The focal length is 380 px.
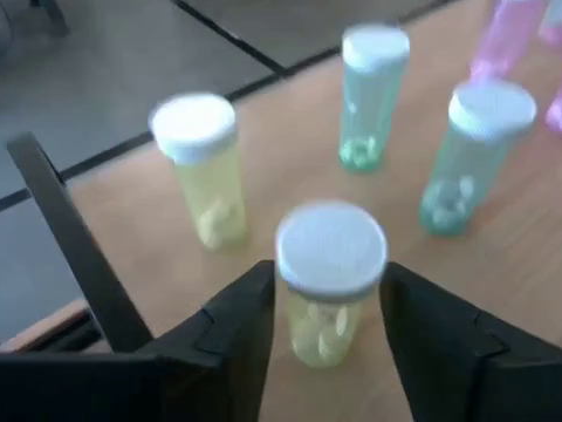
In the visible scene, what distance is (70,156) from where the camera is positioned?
1.701 meters

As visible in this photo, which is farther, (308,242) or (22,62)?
(22,62)

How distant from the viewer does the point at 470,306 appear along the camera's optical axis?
75 millimetres

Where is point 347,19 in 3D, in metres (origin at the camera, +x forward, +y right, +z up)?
(2.424, 0.429, 1.233)

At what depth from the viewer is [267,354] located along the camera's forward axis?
0.305 feet

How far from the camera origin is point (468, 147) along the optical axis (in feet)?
0.422

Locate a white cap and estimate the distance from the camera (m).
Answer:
[330, 281], 0.086 m

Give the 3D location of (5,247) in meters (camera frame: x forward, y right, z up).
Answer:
(1.410, -0.996, -0.134)

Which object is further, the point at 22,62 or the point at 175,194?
the point at 22,62

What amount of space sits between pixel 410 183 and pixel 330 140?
5.1 cm

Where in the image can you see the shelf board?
(556, 235)

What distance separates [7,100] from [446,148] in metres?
2.438

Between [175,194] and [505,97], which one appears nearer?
[505,97]

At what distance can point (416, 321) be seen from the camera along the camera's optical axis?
0.080 metres

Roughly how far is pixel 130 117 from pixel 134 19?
1.083 meters

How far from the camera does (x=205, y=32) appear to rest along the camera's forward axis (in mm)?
2385

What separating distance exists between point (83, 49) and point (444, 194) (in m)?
2.657

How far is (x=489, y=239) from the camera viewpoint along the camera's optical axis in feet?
0.534

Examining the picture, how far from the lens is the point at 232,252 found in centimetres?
16.6
